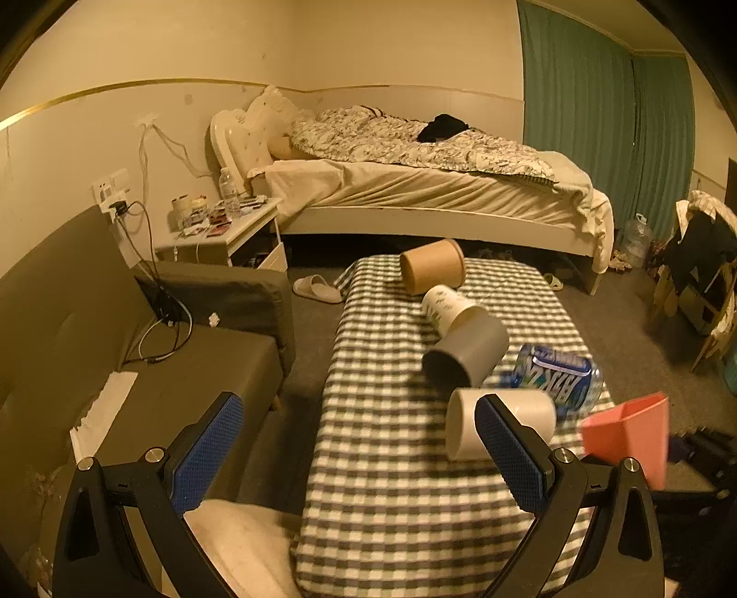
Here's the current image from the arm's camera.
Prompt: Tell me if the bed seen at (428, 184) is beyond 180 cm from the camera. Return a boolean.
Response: false

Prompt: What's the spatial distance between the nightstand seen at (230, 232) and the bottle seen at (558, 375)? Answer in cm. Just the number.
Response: 100.0

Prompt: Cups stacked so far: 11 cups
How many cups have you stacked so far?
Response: I have stacked 11 cups so far.

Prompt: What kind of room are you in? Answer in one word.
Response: Bedroom

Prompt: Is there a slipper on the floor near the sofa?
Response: Yes, there is.

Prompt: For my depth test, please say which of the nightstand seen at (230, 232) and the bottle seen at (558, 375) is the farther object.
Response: nightstand

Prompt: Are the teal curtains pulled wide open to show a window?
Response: No, they are closed.

